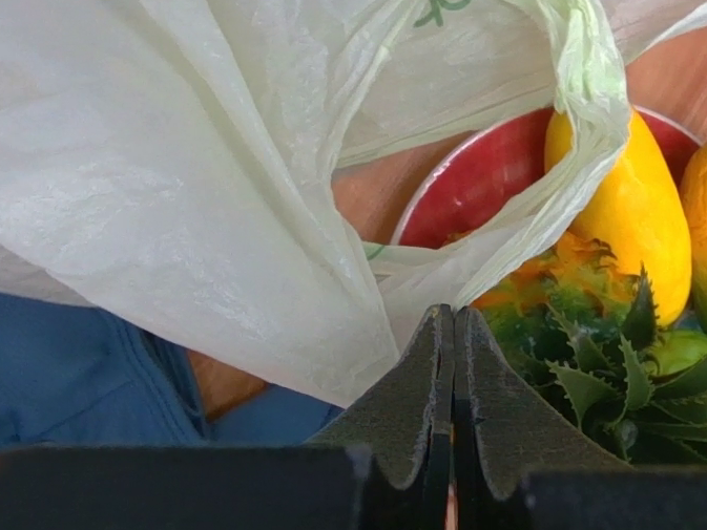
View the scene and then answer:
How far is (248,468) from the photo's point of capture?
35 millimetres

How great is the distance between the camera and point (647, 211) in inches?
11.01

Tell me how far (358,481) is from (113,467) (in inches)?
0.47

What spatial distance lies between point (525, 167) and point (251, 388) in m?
0.167

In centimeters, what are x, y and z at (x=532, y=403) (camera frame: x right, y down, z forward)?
(2.5, 1.9, 9.3)

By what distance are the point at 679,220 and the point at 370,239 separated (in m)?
0.144

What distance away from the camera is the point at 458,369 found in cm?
10.8

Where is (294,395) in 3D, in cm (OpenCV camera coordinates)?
(-2.5, 5.8, 31.3)

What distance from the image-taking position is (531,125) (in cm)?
32.1

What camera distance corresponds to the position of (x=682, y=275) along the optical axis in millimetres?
291

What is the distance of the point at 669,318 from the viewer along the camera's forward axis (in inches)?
11.76

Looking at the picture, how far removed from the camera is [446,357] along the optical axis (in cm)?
11.4

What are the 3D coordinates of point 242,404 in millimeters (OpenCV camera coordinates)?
(-47, 61, 312)

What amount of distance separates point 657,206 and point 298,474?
284mm

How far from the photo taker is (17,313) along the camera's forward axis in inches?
10.97

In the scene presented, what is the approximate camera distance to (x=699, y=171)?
0.977 feet

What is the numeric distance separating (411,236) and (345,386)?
0.158 metres
